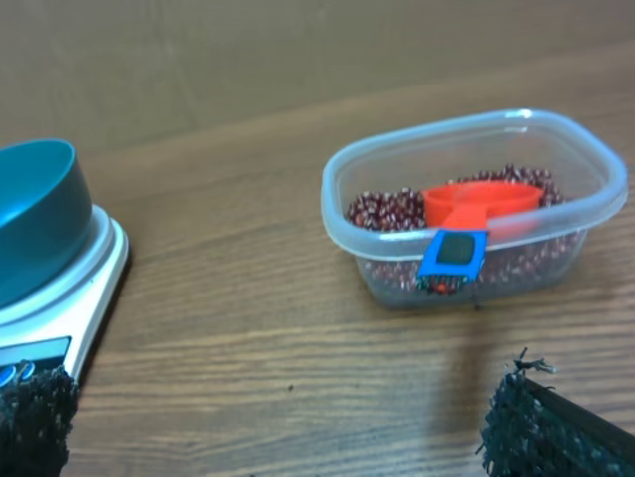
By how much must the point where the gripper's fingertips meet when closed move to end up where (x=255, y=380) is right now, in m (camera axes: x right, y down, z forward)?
(-0.031, 0.052, 0.163)

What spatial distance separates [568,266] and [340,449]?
6.41 inches

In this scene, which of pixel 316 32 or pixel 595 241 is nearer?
pixel 595 241

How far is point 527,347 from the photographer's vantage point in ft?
0.802

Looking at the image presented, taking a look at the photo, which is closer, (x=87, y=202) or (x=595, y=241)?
(x=595, y=241)

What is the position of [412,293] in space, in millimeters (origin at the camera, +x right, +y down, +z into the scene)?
(55, 32, 258)

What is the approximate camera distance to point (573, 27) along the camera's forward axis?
52.1 cm

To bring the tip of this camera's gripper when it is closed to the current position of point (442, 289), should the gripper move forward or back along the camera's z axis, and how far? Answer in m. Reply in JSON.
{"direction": "forward", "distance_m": 0.067}

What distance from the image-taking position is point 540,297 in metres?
0.269

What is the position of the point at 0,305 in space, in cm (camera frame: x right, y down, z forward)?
(-22.6, 4.8, 28.9)

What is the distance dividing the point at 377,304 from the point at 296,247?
0.091 meters

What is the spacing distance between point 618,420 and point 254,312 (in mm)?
209

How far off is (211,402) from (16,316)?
16.4 cm

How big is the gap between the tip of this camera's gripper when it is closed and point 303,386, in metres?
0.163

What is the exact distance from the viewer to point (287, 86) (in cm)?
55.4

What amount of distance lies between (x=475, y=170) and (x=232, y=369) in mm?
216

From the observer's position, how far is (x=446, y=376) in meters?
0.239

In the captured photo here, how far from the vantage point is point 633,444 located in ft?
0.219

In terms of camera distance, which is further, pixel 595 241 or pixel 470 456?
pixel 595 241

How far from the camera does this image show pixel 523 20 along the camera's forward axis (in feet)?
1.689

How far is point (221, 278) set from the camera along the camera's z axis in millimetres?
335

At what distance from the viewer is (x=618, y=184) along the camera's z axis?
0.728 feet

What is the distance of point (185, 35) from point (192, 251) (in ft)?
0.979

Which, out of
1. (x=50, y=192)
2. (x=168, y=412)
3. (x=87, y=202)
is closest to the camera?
(x=168, y=412)

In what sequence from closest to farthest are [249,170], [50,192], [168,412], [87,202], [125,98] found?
[168,412], [50,192], [87,202], [249,170], [125,98]

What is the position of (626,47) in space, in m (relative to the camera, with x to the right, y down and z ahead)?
(0.358, -0.223, 0.521)

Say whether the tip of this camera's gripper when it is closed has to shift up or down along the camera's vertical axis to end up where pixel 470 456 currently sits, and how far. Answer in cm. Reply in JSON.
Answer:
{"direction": "down", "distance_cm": 6.8}
